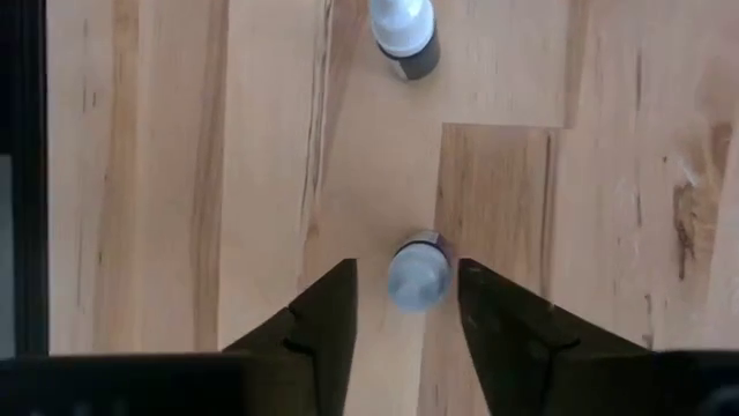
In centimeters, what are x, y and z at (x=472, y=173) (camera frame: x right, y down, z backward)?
(3.5, -1.2, -13.1)

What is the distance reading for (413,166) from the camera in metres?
0.135

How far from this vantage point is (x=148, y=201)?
162mm

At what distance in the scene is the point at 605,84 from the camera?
0.120 meters

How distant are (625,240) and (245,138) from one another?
142mm

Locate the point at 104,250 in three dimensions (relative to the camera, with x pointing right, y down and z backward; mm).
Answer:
(-123, 19, -170)

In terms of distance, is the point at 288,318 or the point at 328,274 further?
the point at 328,274

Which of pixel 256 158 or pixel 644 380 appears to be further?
pixel 256 158

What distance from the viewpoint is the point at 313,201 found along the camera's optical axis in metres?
0.145

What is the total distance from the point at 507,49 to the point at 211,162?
0.120 meters

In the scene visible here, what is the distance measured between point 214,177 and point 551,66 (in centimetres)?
13.3

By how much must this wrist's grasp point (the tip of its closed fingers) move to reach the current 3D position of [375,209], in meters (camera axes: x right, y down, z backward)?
(-0.009, -0.018, -0.030)

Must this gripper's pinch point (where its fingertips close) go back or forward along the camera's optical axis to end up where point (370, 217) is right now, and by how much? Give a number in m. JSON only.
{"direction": "forward", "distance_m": 0.031}

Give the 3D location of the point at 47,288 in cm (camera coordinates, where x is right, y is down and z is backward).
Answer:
(-15.7, 3.8, -17.9)

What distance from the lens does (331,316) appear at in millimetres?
71

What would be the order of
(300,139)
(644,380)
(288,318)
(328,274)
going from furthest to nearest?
(300,139), (328,274), (288,318), (644,380)

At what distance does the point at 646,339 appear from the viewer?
4.78 inches

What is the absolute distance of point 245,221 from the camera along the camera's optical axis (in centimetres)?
15.2

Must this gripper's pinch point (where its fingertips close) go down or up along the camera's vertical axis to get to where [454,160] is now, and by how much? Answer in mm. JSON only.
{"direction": "up", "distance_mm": 36}

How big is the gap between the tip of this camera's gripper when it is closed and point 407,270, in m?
0.004

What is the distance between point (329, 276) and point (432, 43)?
75 millimetres

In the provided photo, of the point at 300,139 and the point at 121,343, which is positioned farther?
the point at 121,343

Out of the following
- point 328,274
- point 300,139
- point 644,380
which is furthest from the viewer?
point 300,139

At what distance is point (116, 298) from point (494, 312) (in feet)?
0.560

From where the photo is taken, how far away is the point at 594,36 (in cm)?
12.0

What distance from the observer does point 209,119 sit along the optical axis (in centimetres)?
15.3

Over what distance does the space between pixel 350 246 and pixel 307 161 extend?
0.037 m
